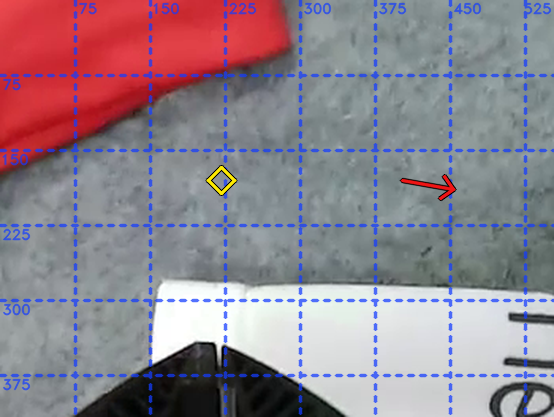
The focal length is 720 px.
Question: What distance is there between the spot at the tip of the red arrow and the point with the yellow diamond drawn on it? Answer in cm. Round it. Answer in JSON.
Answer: {"result_cm": 5}

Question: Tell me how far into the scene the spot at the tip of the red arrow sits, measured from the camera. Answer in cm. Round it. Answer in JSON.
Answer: {"result_cm": 15}

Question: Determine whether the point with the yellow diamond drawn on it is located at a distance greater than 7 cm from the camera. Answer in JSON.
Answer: {"result": true}

